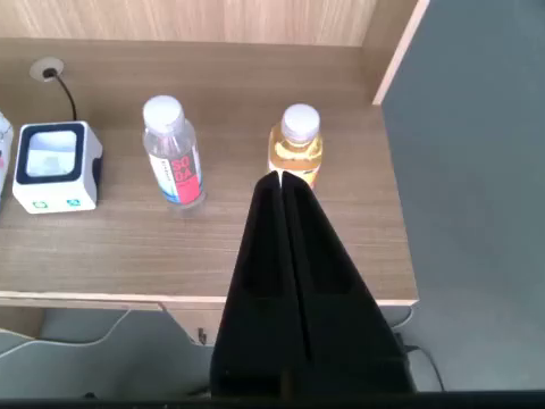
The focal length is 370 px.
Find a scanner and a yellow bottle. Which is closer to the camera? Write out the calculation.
Scanner: pixel (53, 170), depth ≈ 50.1 cm
Yellow bottle: pixel (296, 145), depth ≈ 39.3 cm
Comparison: 39.3 < 50.1
Closer to the camera: yellow bottle
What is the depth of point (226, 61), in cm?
69.6
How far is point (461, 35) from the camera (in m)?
1.94
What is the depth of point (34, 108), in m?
0.63
